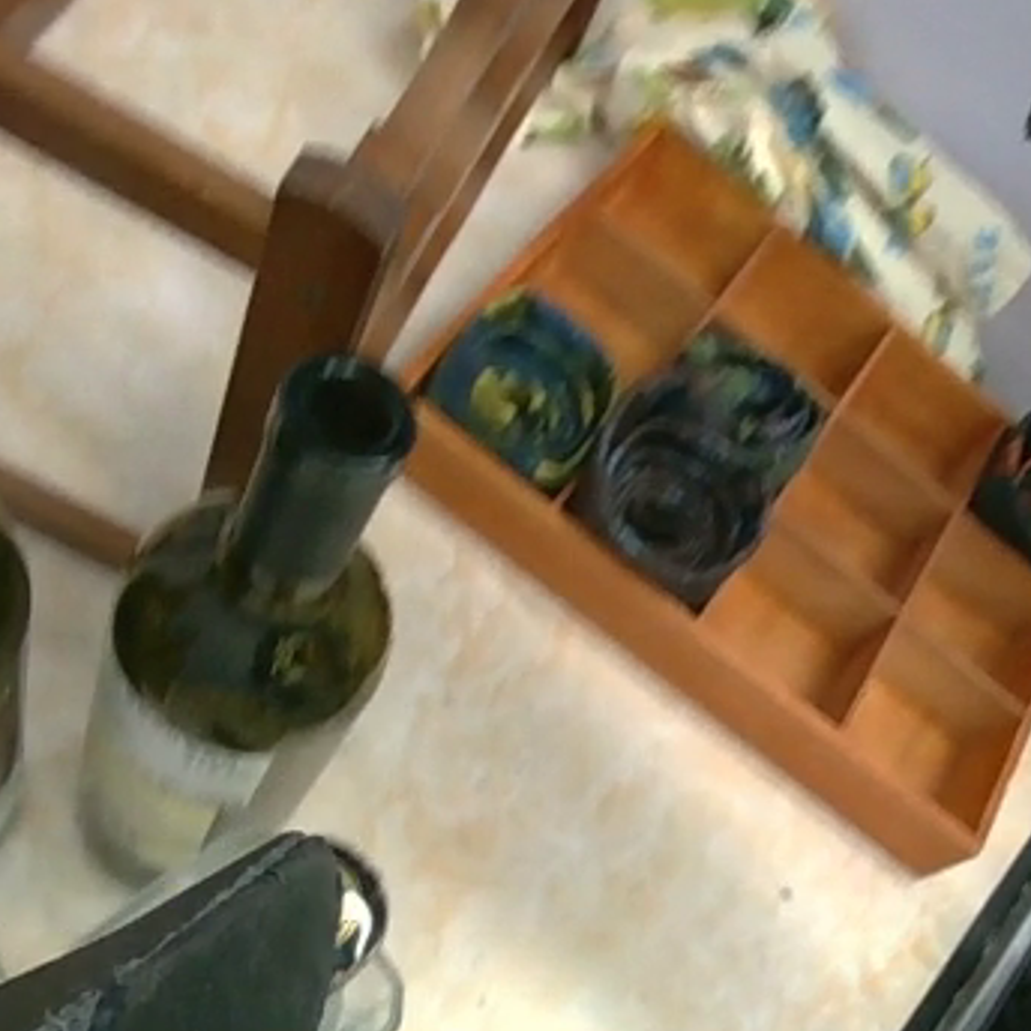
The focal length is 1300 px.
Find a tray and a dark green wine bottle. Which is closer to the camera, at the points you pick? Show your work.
Tray: pixel (867, 654), depth ≈ 65.9 cm
Dark green wine bottle: pixel (250, 615), depth ≈ 32.4 cm
Comparison: 32.4 < 65.9
Closer: dark green wine bottle
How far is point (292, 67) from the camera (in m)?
0.67
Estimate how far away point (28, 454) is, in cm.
53.1
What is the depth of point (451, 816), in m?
0.56
